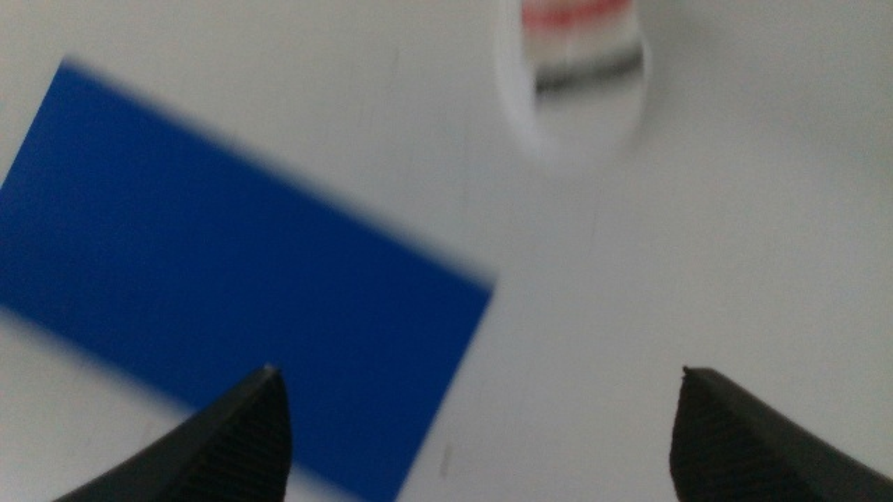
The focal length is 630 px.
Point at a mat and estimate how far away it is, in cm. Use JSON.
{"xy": [225, 265], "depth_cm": 25.5}
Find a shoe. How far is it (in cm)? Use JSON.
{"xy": [575, 57], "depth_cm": 21.9}
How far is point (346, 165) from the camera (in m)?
0.257
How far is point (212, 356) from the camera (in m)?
0.254
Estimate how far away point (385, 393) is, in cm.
25.4
